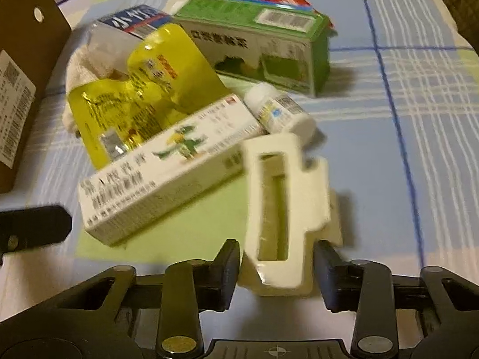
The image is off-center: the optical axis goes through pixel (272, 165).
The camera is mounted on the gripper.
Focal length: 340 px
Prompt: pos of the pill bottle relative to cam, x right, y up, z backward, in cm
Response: (0.1, 3.3, -20.5)

